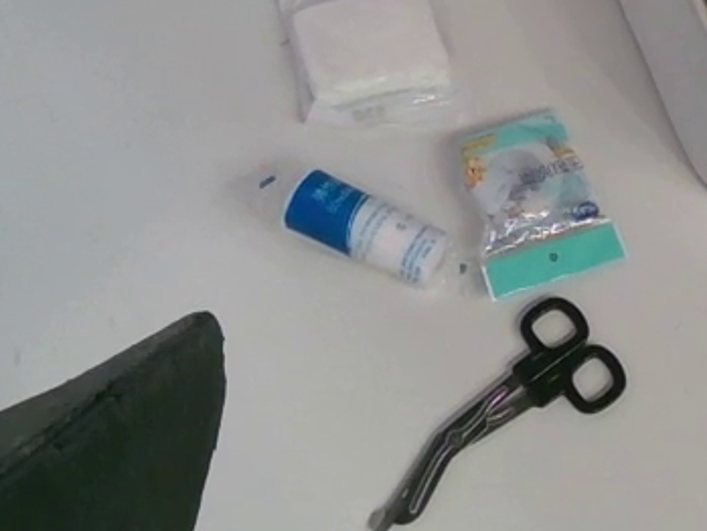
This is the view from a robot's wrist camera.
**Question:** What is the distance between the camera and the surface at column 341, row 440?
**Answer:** Approx. 43cm.

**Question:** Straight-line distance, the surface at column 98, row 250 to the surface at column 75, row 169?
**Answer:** Approx. 5cm.

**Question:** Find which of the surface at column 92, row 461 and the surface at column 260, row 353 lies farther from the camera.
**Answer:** The surface at column 260, row 353.

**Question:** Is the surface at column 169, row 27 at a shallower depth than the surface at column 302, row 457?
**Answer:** No.

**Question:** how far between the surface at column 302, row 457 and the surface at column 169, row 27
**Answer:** Approx. 26cm.

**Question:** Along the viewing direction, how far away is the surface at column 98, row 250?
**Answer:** Approx. 48cm.

